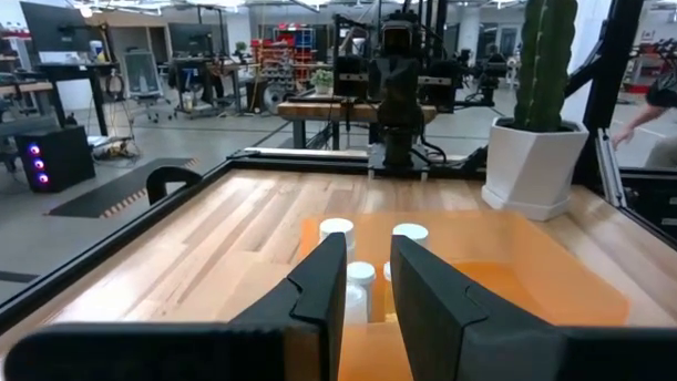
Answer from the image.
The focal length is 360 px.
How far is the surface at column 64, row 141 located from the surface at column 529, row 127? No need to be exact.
380 cm

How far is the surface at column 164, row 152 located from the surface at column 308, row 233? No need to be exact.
367 cm

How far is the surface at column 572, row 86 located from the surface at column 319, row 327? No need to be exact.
75 cm

